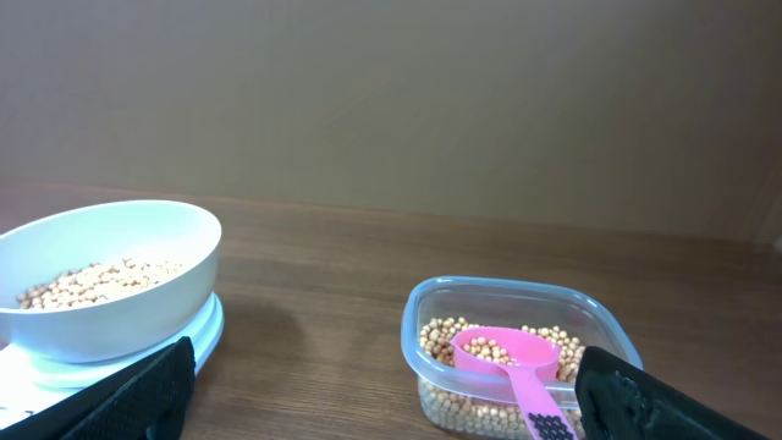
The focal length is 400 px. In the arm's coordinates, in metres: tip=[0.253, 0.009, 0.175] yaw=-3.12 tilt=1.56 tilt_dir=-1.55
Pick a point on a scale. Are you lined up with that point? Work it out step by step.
Scale: pixel (39, 379)
Where the gripper would land, going straight down: below the image
Error right in the image ≈ -0.231 m
Error up in the image ≈ 0.125 m
Image right, in the arm's axes = (cos(yaw), sin(yaw)) = (cos(-3.12), sin(-3.12)) = (-1.000, -0.022)
Image up, in the arm's axes = (-sin(yaw), cos(yaw)) = (0.022, -1.000)
Move = error right × image right + error up × image up = -0.231 × (-1.000, -0.022) + 0.125 × (0.022, -1.000) = (0.234, -0.120) m
Goal = tip + move = (0.253, 0.009) + (0.234, -0.120) = (0.487, -0.111) m
Distance to move = √(0.234² + (-0.120)²) = 0.263 m
Lined up (within 0.02 m)? 0.263 ≥ 0.02, so no
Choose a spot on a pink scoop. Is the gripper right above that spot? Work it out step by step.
Pink scoop: pixel (533, 352)
Where the gripper would land, going straight down: below the image
Error right in the image ≈ 0.119 m
Error up in the image ≈ 0.160 m
Image right, in the arm's axes = (cos(yaw), sin(yaw)) = (cos(-3.12), sin(-3.12)) = (-1.000, -0.022)
Image up, in the arm's axes = (-sin(yaw), cos(yaw)) = (0.022, -1.000)
Move = error right × image right + error up × image up = 0.119 × (-1.000, -0.022) + 0.160 × (0.022, -1.000) = (-0.115, -0.163) m
Goal = tip + move = (0.253, 0.009) + (-0.115, -0.163) = (0.138, -0.154) m
Distance to move = √((-0.115)² + (-0.163)²) = 0.199 m
Lined up (within 0.02 m)? 0.199 ≥ 0.02, so no
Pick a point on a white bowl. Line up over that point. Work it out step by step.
White bowl: pixel (144, 230)
Where the gripper would land, going straight down: below the image
Error right in the image ≈ -0.226 m
Error up in the image ≈ 0.262 m
Image right, in the arm's axes = (cos(yaw), sin(yaw)) = (cos(-3.12), sin(-3.12)) = (-1.000, -0.022)
Image up, in the arm's axes = (-sin(yaw), cos(yaw)) = (0.022, -1.000)
Move = error right × image right + error up × image up = -0.226 × (-1.000, -0.022) + 0.262 × (0.022, -1.000) = (0.232, -0.257) m
Goal = tip + move = (0.253, 0.009) + (0.232, -0.257) = (0.485, -0.248) m
Distance to move = √(0.232² + (-0.257)²) = 0.346 m
Lined up before the move (within 0.02 m)? 0.346 ≥ 0.02, so no
